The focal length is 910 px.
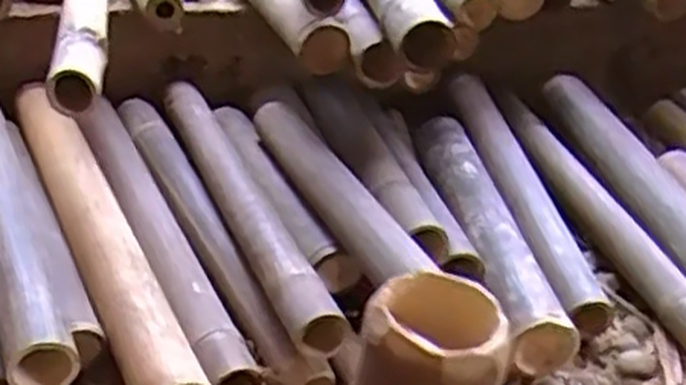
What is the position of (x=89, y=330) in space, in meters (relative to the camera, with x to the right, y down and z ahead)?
(-0.262, 0.143, 0.925)

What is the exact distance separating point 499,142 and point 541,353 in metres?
0.41

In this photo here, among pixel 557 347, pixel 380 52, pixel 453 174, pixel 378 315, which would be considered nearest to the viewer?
pixel 378 315

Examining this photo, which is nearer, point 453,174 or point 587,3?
point 453,174

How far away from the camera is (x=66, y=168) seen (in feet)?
3.94

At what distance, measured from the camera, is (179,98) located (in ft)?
4.25

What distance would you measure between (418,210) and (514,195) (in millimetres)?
223

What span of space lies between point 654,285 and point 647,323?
0.152 ft

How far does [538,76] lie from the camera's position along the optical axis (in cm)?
154.4

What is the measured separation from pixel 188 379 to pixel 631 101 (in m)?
0.96

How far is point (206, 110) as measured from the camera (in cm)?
127.2

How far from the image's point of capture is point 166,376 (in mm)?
875

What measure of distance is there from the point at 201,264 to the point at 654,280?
21.17 inches

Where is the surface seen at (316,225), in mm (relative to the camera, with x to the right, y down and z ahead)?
(-33, 41, 1124)

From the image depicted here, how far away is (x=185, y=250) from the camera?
1.08 metres

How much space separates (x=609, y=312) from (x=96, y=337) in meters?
0.60

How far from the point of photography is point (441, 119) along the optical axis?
1330 mm

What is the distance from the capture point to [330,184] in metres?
1.08

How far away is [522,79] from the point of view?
1.54 metres

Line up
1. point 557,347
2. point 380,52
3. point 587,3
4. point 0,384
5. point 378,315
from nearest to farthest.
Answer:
1. point 378,315
2. point 0,384
3. point 557,347
4. point 380,52
5. point 587,3

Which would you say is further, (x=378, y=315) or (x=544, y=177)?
(x=544, y=177)

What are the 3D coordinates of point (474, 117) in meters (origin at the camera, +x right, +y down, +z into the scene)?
(0.190, -0.108, 1.337)

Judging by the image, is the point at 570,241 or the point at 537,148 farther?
the point at 537,148
